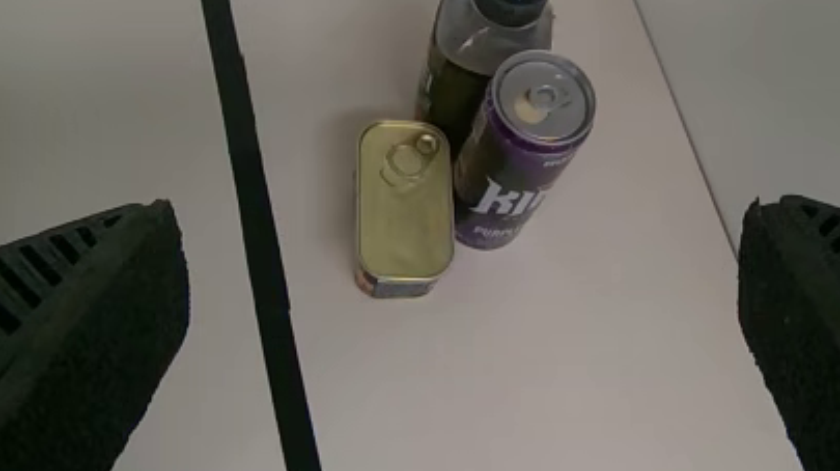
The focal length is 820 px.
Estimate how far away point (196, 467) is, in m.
0.43
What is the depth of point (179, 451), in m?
0.44
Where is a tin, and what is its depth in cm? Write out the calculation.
Position in the image: (405, 216)
Opposite edges: (355, 209), (453, 209)
Size in pixels = 453 − 355 = 98 px
Actual size ≈ 5.7 cm
Depth = focal length × actual size / size in pixels = 820 × 5.7 / 98 = 47.7 cm
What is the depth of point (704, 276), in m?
0.56
